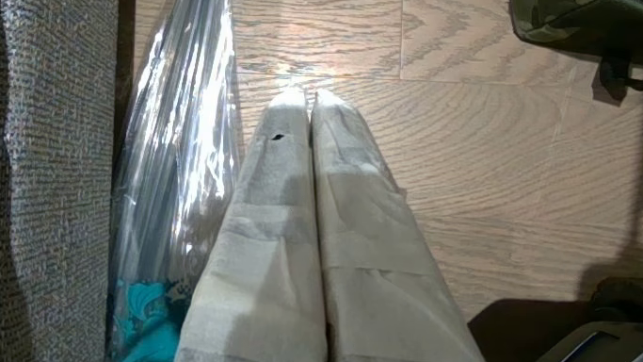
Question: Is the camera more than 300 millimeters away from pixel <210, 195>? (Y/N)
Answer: Y

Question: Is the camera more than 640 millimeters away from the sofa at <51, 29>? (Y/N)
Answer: N

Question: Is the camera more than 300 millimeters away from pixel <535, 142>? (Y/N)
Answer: Y

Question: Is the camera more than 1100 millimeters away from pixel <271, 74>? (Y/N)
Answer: N

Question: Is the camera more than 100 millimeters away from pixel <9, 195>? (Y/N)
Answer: Y

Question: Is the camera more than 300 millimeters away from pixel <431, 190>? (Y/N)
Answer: Y

